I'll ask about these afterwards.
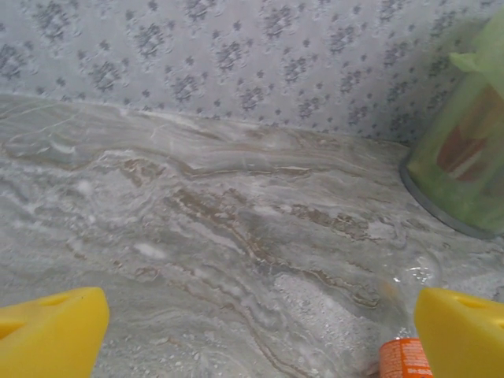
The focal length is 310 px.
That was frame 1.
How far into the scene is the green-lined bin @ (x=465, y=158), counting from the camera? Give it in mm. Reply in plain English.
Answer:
In camera coordinates, the green-lined bin @ (x=465, y=158) has a depth of 460 mm.
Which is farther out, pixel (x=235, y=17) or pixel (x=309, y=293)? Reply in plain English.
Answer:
As for pixel (x=235, y=17) and pixel (x=309, y=293), the farther away is pixel (x=235, y=17).
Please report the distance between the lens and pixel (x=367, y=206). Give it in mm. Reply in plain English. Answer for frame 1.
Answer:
Pixel (x=367, y=206) lies at roughly 481 mm from the camera.
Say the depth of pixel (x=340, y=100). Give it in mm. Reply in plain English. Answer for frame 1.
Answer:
The distance between the lens and pixel (x=340, y=100) is 589 mm.
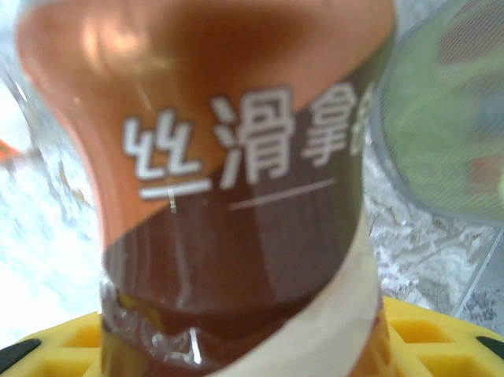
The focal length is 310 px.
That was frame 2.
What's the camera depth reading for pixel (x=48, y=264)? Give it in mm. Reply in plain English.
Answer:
The estimated depth of pixel (x=48, y=264) from the camera is 230 mm.
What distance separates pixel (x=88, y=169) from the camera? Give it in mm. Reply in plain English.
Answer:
The camera sees pixel (x=88, y=169) at a depth of 237 mm.
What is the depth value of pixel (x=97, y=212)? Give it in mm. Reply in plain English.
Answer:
Seen from the camera, pixel (x=97, y=212) lies at a depth of 237 mm.
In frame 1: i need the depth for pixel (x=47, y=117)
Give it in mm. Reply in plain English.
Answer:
The image puts pixel (x=47, y=117) at a depth of 402 mm.
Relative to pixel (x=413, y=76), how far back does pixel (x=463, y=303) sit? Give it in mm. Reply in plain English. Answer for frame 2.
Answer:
Taking pixel (x=413, y=76) as the reference, pixel (x=463, y=303) is farther away by 86 mm.
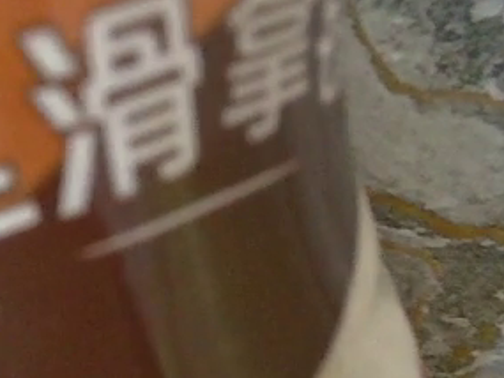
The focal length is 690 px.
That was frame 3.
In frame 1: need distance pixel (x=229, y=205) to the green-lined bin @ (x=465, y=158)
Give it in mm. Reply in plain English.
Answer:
Going straight from pixel (x=229, y=205) to the green-lined bin @ (x=465, y=158) covers 361 mm.
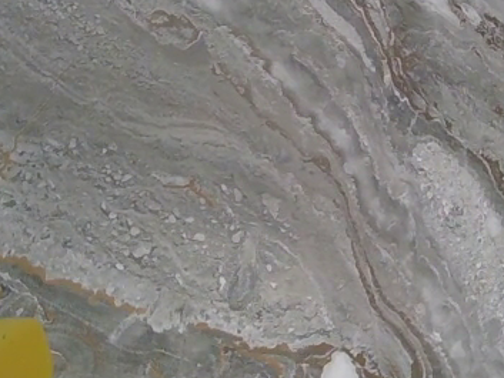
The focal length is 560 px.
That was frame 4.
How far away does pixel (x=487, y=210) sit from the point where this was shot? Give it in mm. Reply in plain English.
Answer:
The estimated depth of pixel (x=487, y=210) from the camera is 297 mm.
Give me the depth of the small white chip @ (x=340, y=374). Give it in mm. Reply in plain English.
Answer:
Looking through the camera, the small white chip @ (x=340, y=374) is about 233 mm away.
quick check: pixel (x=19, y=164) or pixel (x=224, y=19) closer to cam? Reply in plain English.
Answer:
Looking at pixel (x=19, y=164) and pixel (x=224, y=19), what sits nearer the lens is pixel (x=19, y=164).
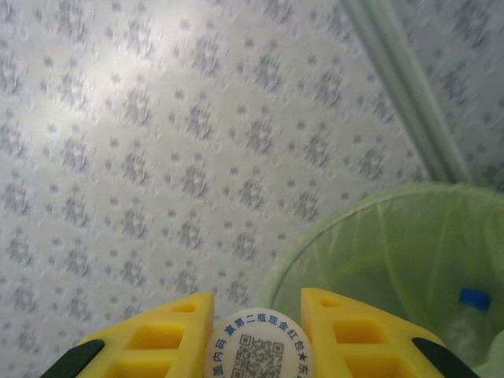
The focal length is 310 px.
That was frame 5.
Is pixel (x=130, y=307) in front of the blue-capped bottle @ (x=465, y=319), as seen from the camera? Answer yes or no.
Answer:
no
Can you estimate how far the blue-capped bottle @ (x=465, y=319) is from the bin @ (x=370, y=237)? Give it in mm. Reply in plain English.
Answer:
The estimated distance from the blue-capped bottle @ (x=465, y=319) to the bin @ (x=370, y=237) is 140 mm.
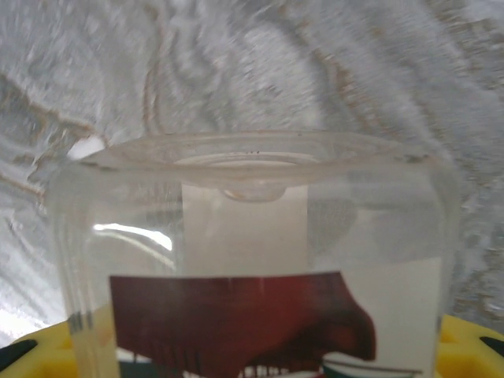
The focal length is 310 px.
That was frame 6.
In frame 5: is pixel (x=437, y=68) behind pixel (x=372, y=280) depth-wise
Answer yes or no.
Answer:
no
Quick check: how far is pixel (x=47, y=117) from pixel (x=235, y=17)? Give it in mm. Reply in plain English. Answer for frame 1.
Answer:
The distance separating pixel (x=47, y=117) and pixel (x=235, y=17) is roughly 287 mm.
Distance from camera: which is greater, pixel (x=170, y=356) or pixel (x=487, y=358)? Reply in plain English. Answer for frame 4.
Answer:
Looking at pixel (x=170, y=356) and pixel (x=487, y=358), the one further back is pixel (x=487, y=358).
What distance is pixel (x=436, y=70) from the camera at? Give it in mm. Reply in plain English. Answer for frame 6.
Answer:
The camera is separated from pixel (x=436, y=70) by 198 mm.
